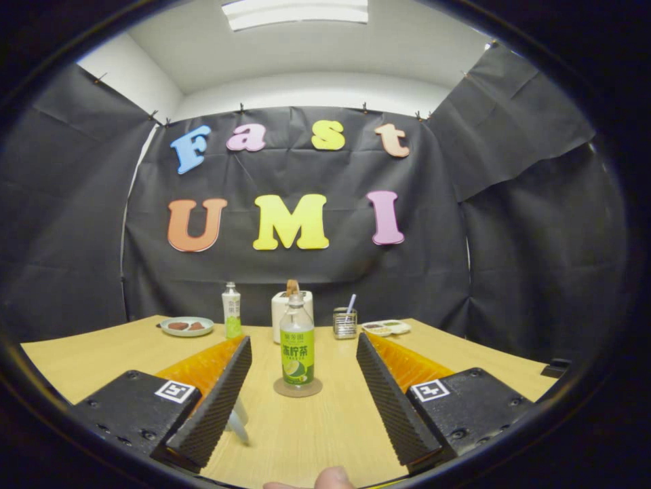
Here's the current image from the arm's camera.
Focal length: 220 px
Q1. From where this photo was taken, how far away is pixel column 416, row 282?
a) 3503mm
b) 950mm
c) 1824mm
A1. b)

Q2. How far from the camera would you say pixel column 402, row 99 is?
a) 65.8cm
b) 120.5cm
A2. b)

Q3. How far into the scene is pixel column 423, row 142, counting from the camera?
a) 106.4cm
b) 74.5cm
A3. a)

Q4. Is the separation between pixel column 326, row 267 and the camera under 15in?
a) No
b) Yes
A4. a)

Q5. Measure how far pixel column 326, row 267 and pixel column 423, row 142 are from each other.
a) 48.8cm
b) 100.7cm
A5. b)

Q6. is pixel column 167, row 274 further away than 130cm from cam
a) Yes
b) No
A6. b)

